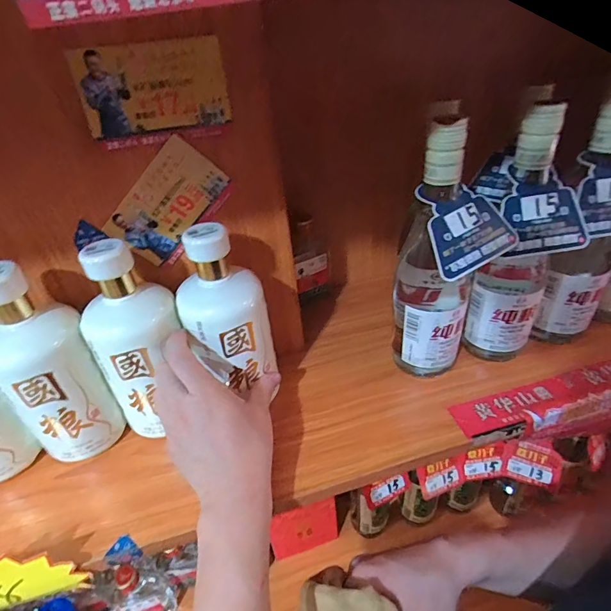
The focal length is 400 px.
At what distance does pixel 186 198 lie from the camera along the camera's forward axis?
360mm

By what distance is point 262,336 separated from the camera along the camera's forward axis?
0.386 metres

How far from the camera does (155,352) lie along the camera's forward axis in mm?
344

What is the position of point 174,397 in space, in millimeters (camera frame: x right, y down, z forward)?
(-106, 74, 320)

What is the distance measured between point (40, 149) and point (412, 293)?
1.262 ft

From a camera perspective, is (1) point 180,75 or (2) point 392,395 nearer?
(1) point 180,75

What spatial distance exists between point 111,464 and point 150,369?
11.7cm

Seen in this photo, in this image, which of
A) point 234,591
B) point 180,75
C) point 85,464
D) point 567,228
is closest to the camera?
point 234,591

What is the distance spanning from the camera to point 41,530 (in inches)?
13.46

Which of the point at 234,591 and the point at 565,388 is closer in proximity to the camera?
the point at 234,591

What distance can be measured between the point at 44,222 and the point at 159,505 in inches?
10.37

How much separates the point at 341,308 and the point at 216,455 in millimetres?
296

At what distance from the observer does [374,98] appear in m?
0.437

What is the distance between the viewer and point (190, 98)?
31.6 cm

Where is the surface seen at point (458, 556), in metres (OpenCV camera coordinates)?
(0.133, 0.218, 0.344)

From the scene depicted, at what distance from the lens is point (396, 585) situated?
1.073 feet

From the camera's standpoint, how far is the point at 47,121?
1.001 feet

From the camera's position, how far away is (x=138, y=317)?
339mm

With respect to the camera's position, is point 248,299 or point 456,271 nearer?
point 456,271

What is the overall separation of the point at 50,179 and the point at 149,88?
0.112 meters

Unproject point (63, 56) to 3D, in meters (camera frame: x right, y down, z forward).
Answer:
(-0.173, -0.178, 0.284)

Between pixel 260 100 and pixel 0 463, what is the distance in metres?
0.400

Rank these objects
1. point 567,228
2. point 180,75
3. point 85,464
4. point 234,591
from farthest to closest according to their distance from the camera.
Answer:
point 85,464 → point 567,228 → point 180,75 → point 234,591
